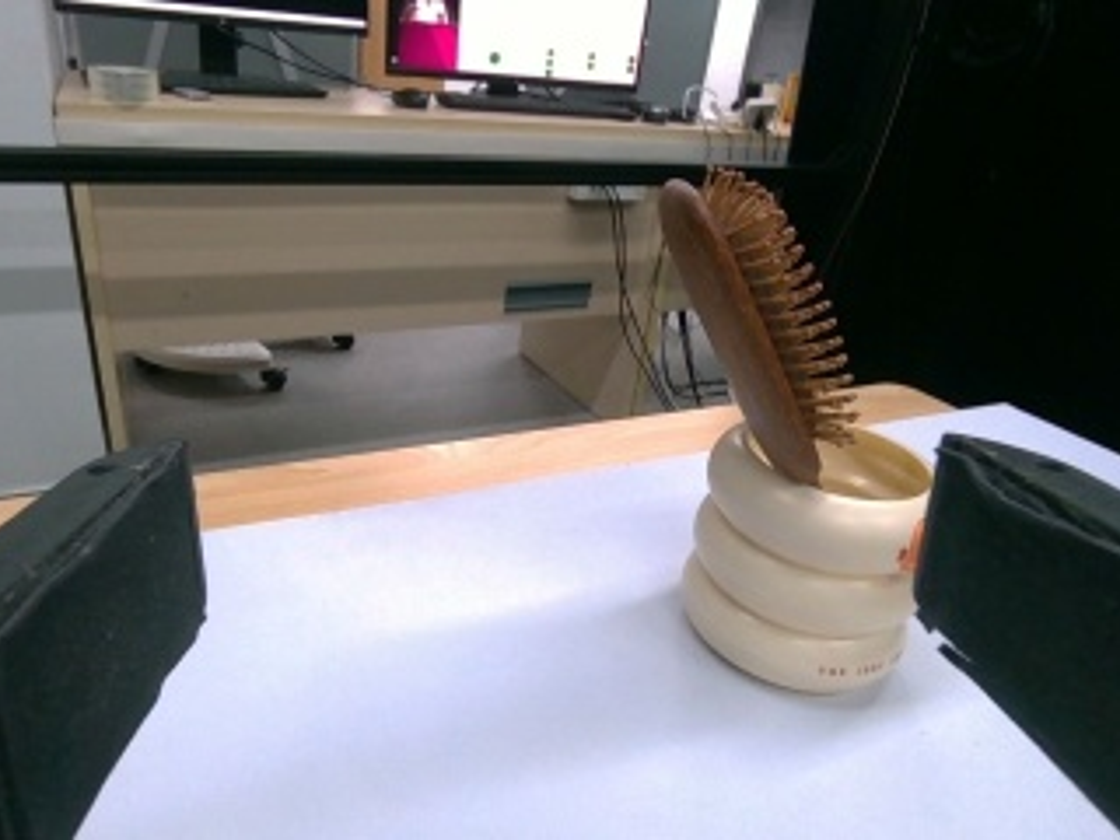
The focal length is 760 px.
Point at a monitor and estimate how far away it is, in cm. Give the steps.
Location: (509, 43)
Endpoints: (386, 47), (642, 47)
Size in pixels = 642 - 386 = 256 px
Actual size ≈ 60.6 cm
Distance from the camera = focal length × actual size / size in pixels = 760 × 60.6 / 256 = 179.9 cm
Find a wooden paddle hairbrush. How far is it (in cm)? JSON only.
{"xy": [761, 306], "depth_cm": 27.6}
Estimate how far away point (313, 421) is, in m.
1.843
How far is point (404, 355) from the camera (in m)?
2.252
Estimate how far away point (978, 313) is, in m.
1.446
